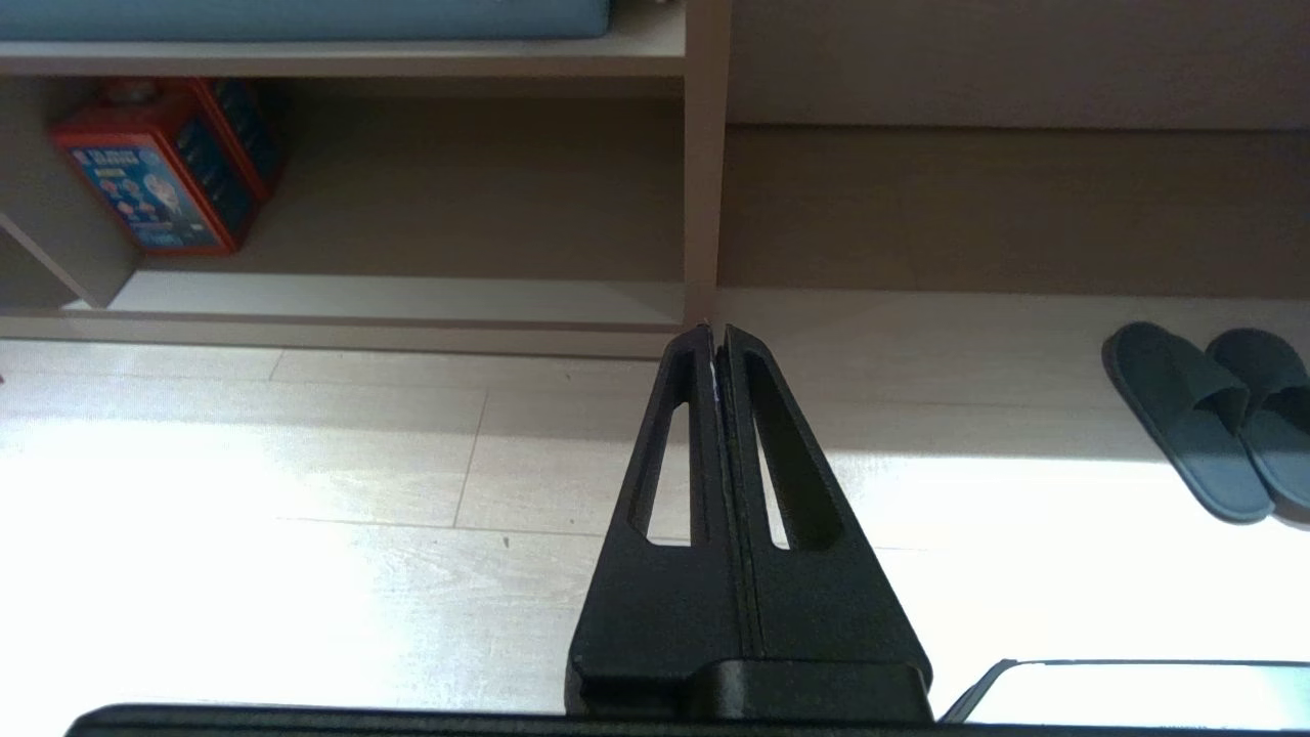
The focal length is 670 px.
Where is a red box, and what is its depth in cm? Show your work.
Position in the image: (143, 146)
Edge pixels: (113, 209), (220, 139)
Apparent span = √((220 − 113)² + (209 − 139)²) = 128 px
Real span ≈ 16.3 cm
Depth = focal length × real span / apparent span = 670 × 16.3 / 128 = 85.3 cm
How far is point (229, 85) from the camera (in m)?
0.923
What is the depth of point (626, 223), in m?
0.947
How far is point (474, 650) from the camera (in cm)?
69.4
